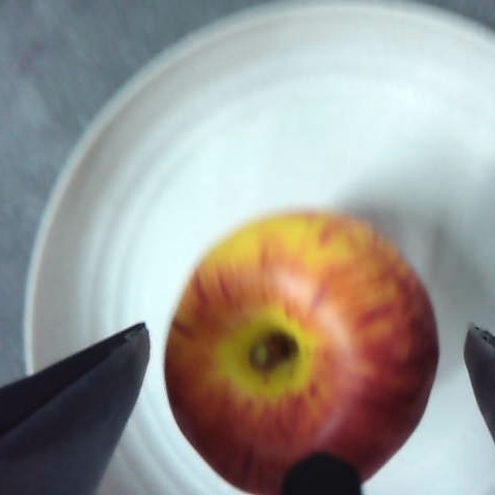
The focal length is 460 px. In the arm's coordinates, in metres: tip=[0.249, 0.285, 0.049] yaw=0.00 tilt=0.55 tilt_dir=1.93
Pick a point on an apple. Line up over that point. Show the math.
Apple: pixel (302, 345)
Where the gripper would land: (316, 335)
Error right in the picture ~ 0.003 m
Error up in the picture ~ -0.001 m
Picture right, in the arm's axes = (cos(yaw), sin(yaw)) = (cos(0.00), sin(0.00)) = (1.000, 0.000)
Picture up, in the arm's axes = (-sin(yaw), cos(yaw)) = (0.000, 1.000)
Move = error right * picture right + error up * picture up = 0.003 * (1.000, 0.000) + (-0.001) * (0.000, 1.000) = (0.003, -0.001) m
Goal = tip + move = (0.249, 0.285) + (0.003, -0.001) = (0.252, 0.284) m
Distance to move = sqrt(0.003**2 + (-0.001)**2) = 0.003 m
Lined up before moving (within 0.02 m)? 0.003 < 0.02, so yes
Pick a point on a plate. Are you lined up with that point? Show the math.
Plate: pixel (288, 124)
Where the gripper would land: (316, 335)
Error right in the picture ~ -0.016 m
Error up in the picture ~ 0.073 m
Picture right, in the arm's axes = (cos(yaw), sin(yaw)) = (cos(0.00), sin(0.00)) = (1.000, 0.000)
Picture up, in the arm's axes = (-sin(yaw), cos(yaw)) = (0.000, 1.000)
Move = error right * picture right + error up * picture up = -0.016 * (1.000, 0.000) + 0.073 * (0.000, 1.000) = (-0.016, 0.073) m
Goal = tip + move = (0.249, 0.285) + (-0.016, 0.073) = (0.233, 0.358) m
Distance to move = sqrt((-0.016)**2 + 0.073**2) = 0.075 m
Lined up (within 0.02 m)? 0.075 >= 0.02, so no
